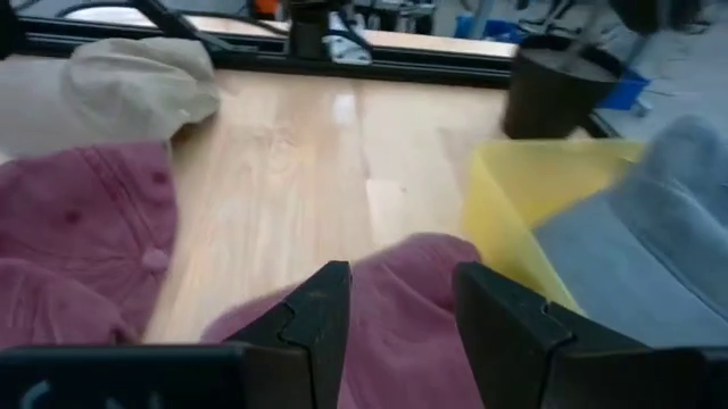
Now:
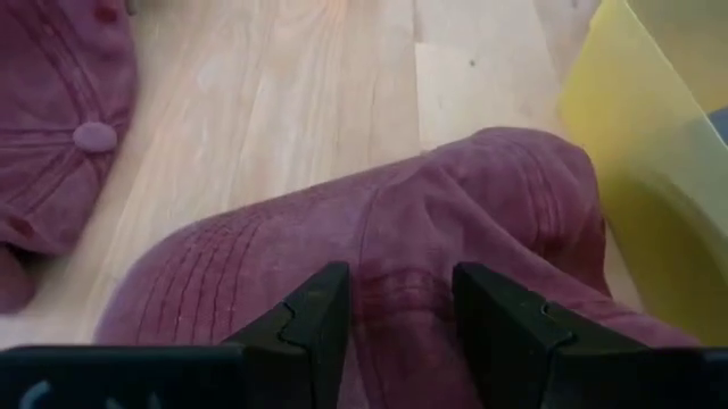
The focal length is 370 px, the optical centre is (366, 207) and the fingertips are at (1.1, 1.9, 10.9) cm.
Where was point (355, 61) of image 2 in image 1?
[325, 195]
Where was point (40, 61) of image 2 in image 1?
[113, 212]
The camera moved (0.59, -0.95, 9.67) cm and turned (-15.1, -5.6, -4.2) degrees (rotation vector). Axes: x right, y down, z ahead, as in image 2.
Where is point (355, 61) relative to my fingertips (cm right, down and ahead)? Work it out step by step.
Same point in image 1: (325, 195)
Lens distortion: small
Without the rotation = (325, 195) rotated by (15.1, 5.6, 4.2) degrees = (365, 93)
Parallax in y = 93 - 61 = 32 px
Pixels from centre = 93 - 207 = -114 px
Depth = (focal length × move down - pixels from centre × move ahead) / parallax = (370 × (-0.95) - (-114) × 9.67) / 32 = (-351.5 - (-1102.38)) / 32 = 750.88 / 32 = 23.5 cm
Right of the camera = (x - centre x) × depth / focal length = (355 - 366) × 23.5 / 370 = -0.7 cm
Down from the camera = (y - centre y) × depth / focal length = (61 - 207) × 23.5 / 370 = -9.3 cm
From the fingertips = (right, down, depth) - fingertips = (-0.7, -9.3, 23.5) - (1.1, 1.9, 10.9) = (-1.8, -11.2, 12.6) cm
Would closing now pinch that exact spot? no
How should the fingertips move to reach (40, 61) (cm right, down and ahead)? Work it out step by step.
Same point in image 1: (113, 212)
Lens distortion: small
Without the rotation = (113, 212) rotated by (15.1, 5.6, 4.2) degrees = (159, 98)
Parallax in x = 159 - 40 = 119 px
Pixels from centre = 159 - 366 = -207 px
Depth = (focal length × move right - pixels from centre × move ahead) / parallax = (370 × 0.59 - (-207) × 9.67) / 119 = (218.3 - (-2001.69)) / 119 = 2219.99 / 119 = 18.7 cm
Right of the camera ≈ -16.7 cm
Down from the camera ≈ -7.5 cm
From the fingertips = (right, down, depth) - fingertips = (-16.7, -7.5, 18.7) - (1.1, 1.9, 10.9) = (-17.8, -9.4, 7.8) cm
Would closing now pinch that exact spot? no
